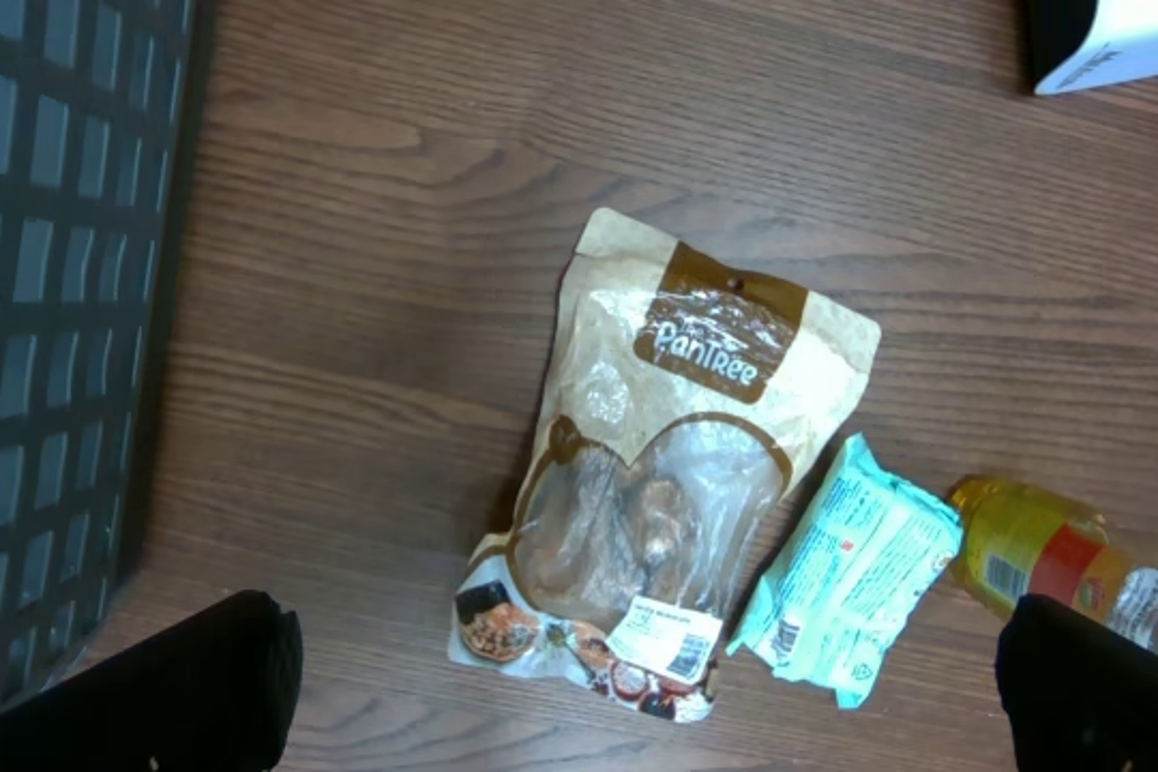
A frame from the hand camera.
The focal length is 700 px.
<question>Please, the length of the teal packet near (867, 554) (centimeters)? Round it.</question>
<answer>11 cm</answer>
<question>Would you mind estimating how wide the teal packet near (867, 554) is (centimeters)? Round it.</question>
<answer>7 cm</answer>
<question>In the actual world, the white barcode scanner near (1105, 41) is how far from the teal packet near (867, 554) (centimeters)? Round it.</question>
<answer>25 cm</answer>
